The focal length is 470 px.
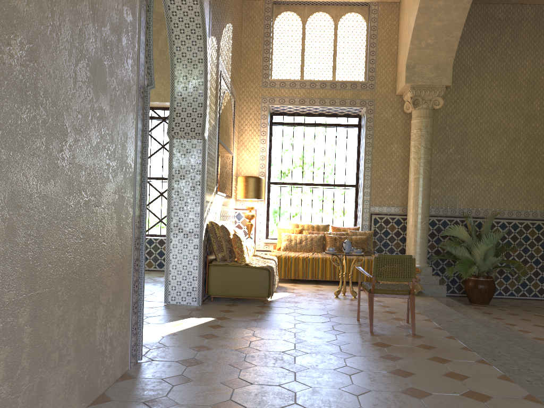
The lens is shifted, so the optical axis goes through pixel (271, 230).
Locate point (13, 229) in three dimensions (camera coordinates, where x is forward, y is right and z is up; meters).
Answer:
(2.88, -1.59, 0.01)

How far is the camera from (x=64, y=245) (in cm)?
353

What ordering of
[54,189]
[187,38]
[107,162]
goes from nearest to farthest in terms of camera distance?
1. [54,189]
2. [107,162]
3. [187,38]

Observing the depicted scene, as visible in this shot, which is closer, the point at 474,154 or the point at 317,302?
the point at 317,302

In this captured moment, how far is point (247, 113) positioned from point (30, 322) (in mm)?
11343

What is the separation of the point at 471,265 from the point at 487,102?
198 inches

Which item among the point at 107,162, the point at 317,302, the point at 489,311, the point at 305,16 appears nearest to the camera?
the point at 107,162

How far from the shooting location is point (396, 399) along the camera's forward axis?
14.7 feet

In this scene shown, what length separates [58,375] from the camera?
139 inches

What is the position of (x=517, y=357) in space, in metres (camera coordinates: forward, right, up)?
(6.11, 3.19, -1.66)

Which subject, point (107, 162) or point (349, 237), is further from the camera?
point (349, 237)

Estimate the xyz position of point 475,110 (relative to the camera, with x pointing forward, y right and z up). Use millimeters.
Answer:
(13384, 5797, 3401)

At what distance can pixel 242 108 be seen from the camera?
13.7m

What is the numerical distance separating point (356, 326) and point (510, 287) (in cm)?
806

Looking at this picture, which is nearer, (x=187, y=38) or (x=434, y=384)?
(x=434, y=384)

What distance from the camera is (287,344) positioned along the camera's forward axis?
20.8 ft

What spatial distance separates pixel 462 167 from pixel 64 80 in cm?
1221

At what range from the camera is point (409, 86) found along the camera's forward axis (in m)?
12.5

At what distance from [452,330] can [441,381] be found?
274cm

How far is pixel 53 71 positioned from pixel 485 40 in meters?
13.3

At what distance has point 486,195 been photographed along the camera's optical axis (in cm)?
1343

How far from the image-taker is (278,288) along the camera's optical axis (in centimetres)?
1136

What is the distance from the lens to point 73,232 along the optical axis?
3.67m
